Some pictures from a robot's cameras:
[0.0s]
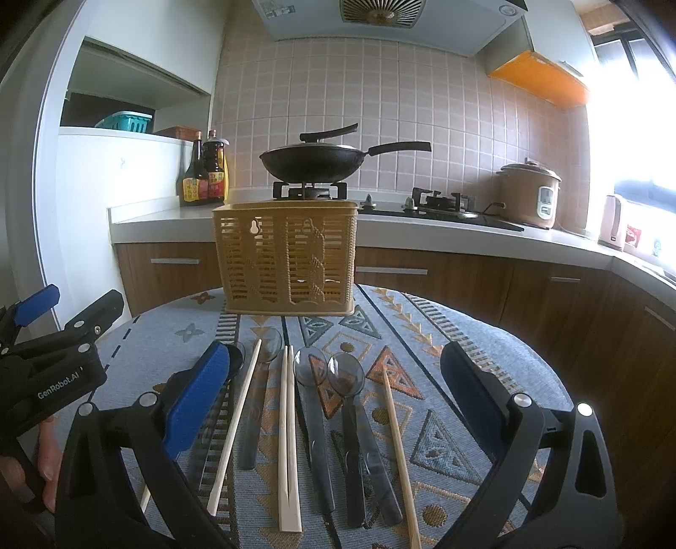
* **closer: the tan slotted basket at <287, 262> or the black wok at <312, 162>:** the tan slotted basket
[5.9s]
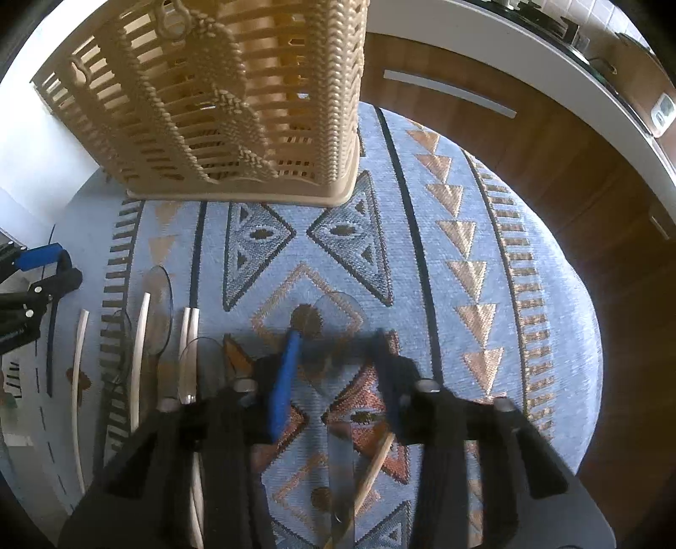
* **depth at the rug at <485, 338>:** 12.8 centimetres
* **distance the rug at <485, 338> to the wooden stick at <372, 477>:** 10.0 centimetres
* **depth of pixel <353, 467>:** 10.8 centimetres
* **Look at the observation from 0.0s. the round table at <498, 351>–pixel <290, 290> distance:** 27.8 centimetres
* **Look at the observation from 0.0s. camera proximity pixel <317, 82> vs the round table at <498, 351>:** the round table at <498, 351>
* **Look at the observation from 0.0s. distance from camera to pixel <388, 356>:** 27.1 centimetres
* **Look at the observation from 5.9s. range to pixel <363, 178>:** 15.8 centimetres
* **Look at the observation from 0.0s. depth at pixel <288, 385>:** 22.3 centimetres
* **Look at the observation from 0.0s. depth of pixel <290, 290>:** 33.4 centimetres
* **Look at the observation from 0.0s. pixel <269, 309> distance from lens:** 34.3 centimetres
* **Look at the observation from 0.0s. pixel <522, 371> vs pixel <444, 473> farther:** pixel <522, 371>
